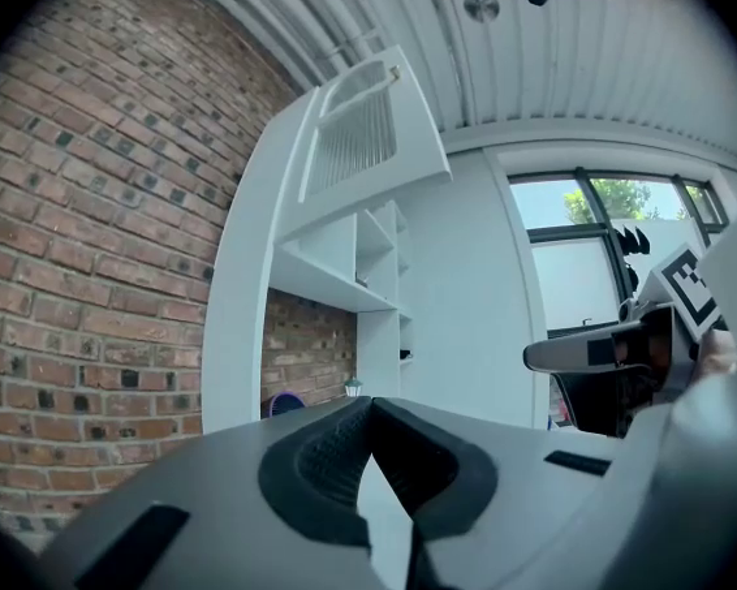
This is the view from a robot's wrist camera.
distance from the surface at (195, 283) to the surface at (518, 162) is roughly 92.8 inches
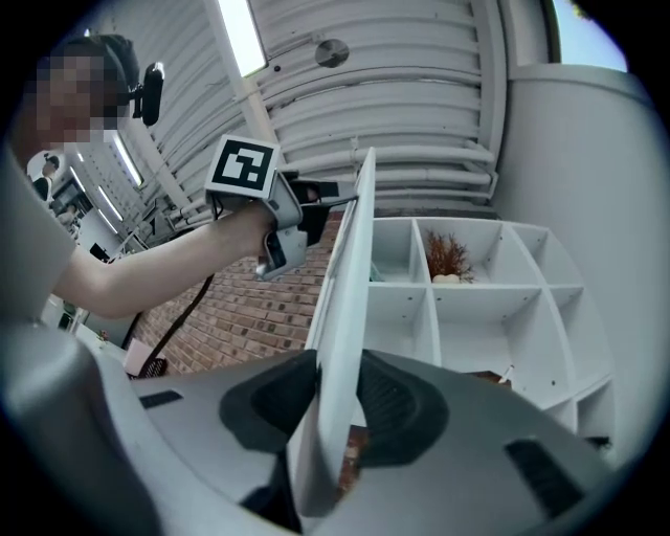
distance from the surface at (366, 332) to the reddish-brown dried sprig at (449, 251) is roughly 16.4 inches
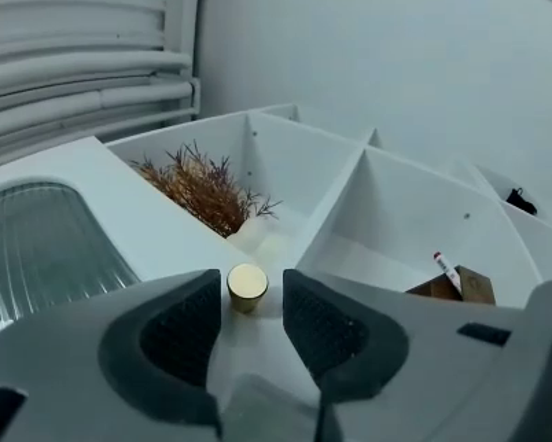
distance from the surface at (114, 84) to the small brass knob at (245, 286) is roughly 54.2 inches
